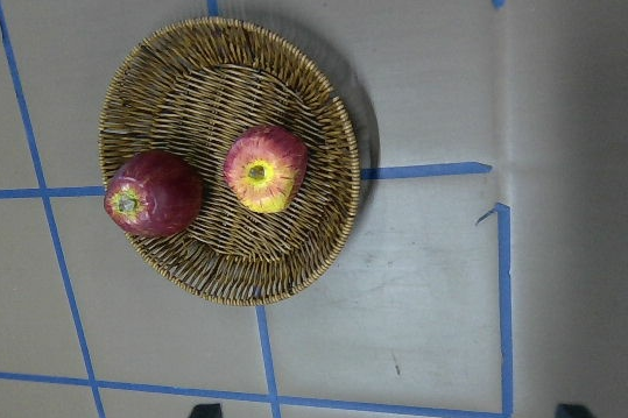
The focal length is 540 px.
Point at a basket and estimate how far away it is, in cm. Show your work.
Position in the image: (211, 78)
Endpoints: (172, 24), (289, 296)
Span in the image = sqrt((289 - 172)^2 + (296 - 24)^2) = 296 px
Real span ≈ 23.2 cm
Distance = focal length * real span / span in the image = 540 * 23.2 / 296 = 42.3 cm
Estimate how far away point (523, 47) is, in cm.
37.3
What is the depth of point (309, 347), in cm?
49.9
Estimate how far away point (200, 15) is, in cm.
42.8
